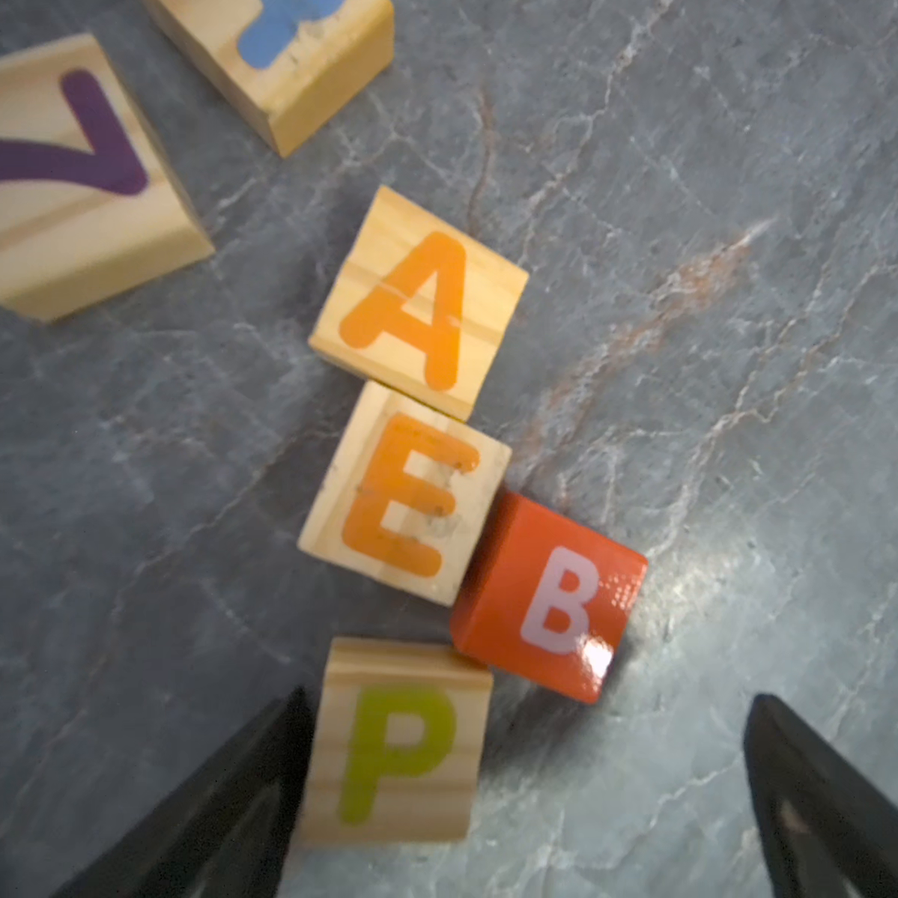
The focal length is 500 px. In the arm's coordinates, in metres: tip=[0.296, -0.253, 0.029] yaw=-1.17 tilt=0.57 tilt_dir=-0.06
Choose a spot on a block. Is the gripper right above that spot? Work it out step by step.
Block: at (417, 305)
Where the gripper would land: (492, 697)
Error right in the picture ≈ -0.018 m
Error up in the picture ≈ 0.073 m
Picture right, in the arm's axes = (cos(yaw), sin(yaw)) = (cos(-1.17), sin(-1.17)) = (0.390, -0.921)
Picture up, in the arm's axes = (-sin(yaw), cos(yaw)) = (0.921, 0.390)
Move = error right × picture right + error up × picture up = -0.018 × (0.390, -0.921) + 0.073 × (0.921, 0.390) = (0.060, 0.045) m
New position = tip + move = (0.296, -0.253) + (0.060, 0.045) = (0.356, -0.208) m
Distance to move = √(0.060² + 0.045²) = 0.075 m
Lined up (within 0.02 m)? 0.075 ≥ 0.02, so no
